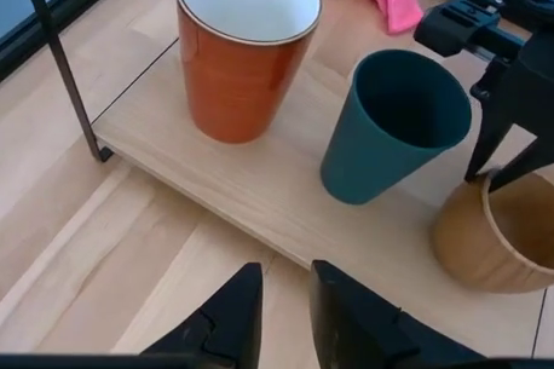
[request] Give the distance from the end effector fingertips to the tan cup at pixel (486, 240). No need to be exact.
[reply] That's about 230 millimeters.
[request] Find the distance between the dark green cup at pixel (407, 113) and the camera. No need to be exact.
[reply] About 303 millimeters from the camera.
[request] The orange-brown mug at pixel (244, 29) — how far ahead of the fingertips along the approach axis? No need to be exact.
[reply] About 163 millimeters.
